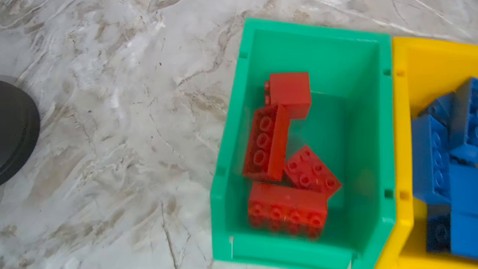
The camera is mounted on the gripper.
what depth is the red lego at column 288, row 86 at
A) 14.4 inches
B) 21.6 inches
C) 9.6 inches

C) 9.6 inches

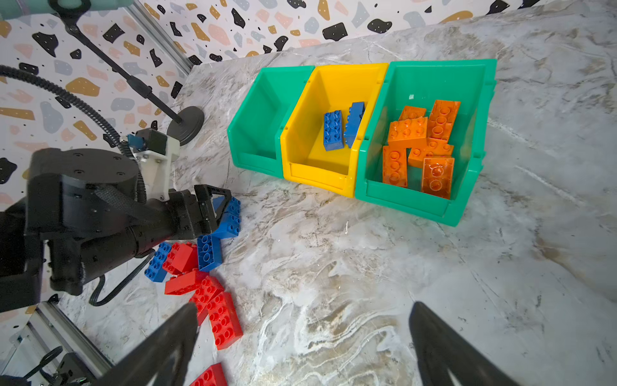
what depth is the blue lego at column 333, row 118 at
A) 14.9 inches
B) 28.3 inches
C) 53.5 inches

A) 14.9 inches

